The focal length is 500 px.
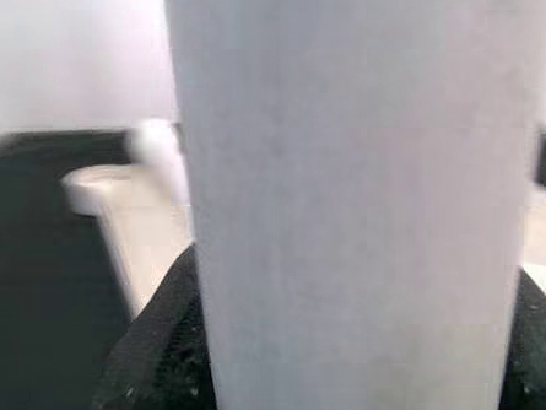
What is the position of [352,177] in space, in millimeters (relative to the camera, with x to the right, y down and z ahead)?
(9, -3, 53)

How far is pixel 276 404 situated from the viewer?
5.8 centimetres

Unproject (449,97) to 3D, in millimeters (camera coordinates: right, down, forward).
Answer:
(18, -11, 49)

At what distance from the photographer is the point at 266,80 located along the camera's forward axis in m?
0.051

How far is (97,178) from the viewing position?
1.652ft

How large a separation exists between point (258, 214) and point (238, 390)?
2.1 centimetres

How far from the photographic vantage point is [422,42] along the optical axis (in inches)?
1.84

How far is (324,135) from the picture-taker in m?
0.051

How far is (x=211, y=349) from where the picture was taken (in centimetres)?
6.2

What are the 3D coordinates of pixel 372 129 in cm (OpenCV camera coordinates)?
(1.0, -0.8, 5.0)

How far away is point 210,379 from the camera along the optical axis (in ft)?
0.204

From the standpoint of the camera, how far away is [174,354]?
0.062 m

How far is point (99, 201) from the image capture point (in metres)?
0.486
